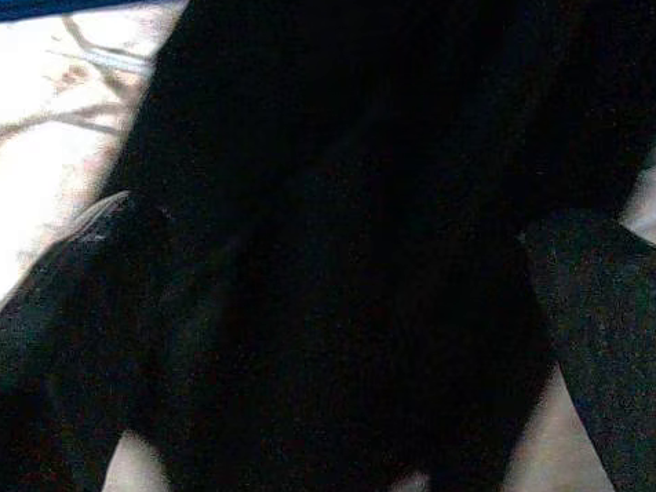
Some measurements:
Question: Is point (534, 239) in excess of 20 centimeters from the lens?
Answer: no

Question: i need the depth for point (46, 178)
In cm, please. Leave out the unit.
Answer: 85.9

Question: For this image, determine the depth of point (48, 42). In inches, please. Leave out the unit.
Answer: 40.1

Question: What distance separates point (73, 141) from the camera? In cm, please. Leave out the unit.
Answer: 90.8

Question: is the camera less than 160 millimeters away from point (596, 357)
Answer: yes

